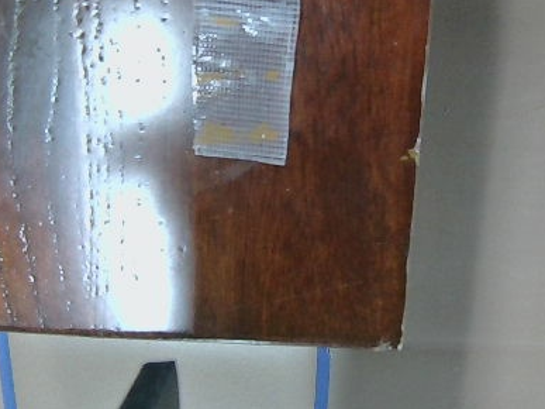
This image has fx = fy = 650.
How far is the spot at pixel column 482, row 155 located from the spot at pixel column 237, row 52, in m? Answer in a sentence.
As the crow flies, the spot at pixel column 482, row 155 to the spot at pixel column 237, row 52 is 0.257 metres.

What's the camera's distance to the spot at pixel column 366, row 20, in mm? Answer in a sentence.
The distance between the lens and the spot at pixel column 366, row 20 is 198 millimetres.

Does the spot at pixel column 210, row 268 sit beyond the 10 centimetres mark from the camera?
yes

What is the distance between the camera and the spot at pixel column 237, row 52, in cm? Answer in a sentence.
Along the camera's viewing axis, the spot at pixel column 237, row 52 is 20.5 centimetres out.

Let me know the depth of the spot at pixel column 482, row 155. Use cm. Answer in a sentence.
The camera sees the spot at pixel column 482, row 155 at a depth of 41.5 centimetres.

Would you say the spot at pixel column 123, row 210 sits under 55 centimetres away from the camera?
yes

